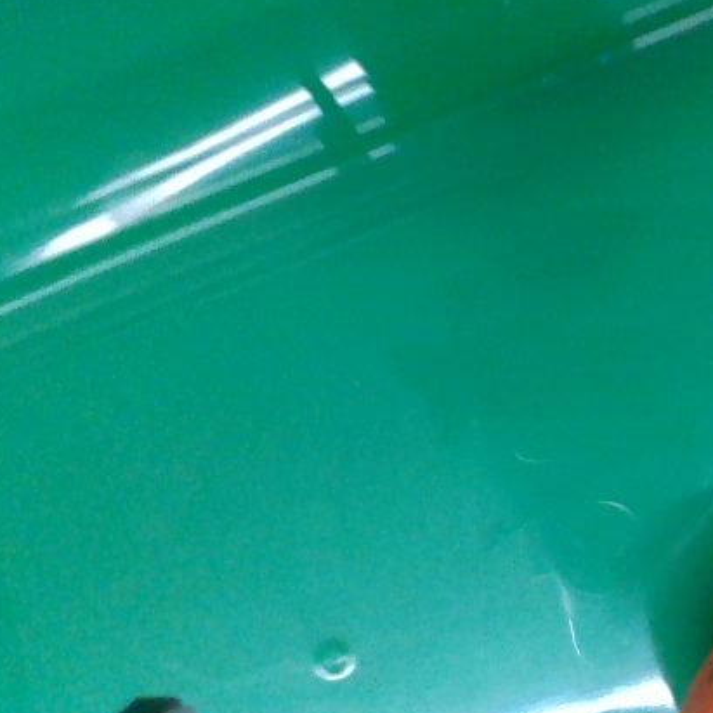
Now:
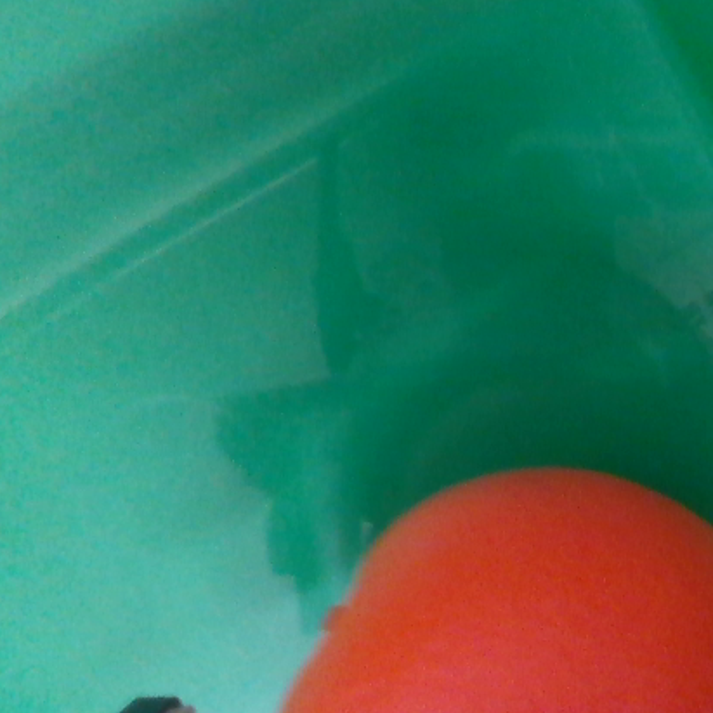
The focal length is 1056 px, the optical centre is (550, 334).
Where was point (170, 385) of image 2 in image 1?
[602, 498]
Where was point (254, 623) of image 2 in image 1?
[624, 651]
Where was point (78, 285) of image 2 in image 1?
[560, 431]
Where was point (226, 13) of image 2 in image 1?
[677, 287]
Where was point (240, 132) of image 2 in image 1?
[671, 355]
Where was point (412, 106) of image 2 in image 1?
out of view
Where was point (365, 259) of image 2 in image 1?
out of view
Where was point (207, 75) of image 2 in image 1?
[659, 321]
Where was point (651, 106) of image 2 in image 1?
out of view
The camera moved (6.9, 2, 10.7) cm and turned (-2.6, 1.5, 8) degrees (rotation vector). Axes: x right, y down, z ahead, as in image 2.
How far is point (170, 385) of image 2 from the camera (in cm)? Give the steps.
Match in image 1: (602, 498)
Lens distortion: small
Corrected for the turn = (602, 498) rotated by (2.6, -1.5, -8) degrees = (593, 442)
Parallax in x = 593 - 170 = 423 px
Pixels from centre = 593 - 550 = 43 px
Depth = (focal length * move right - pixels from centre * move ahead) / parallax = (1056 * 6.9 - 43 * 10.7) / 423 = (7286.4 - 460.1) / 423 = 6826.3 / 423 = 16.1 cm
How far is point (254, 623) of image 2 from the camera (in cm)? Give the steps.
Match in image 1: (624, 651)
Lens distortion: small
Corrected for the turn = (624, 651) rotated by (2.6, -1.5, -8) degrees = (635, 588)
Parallax in x = 635 - 254 = 381 px
Pixels from centre = 635 - 550 = 85 px
Depth = (focal length * move right - pixels from centre * move ahead) / parallax = (1056 * 6.9 - 85 * 10.7) / 381 = (7286.4 - 909.5) / 381 = 6376.9 / 381 = 16.7 cm
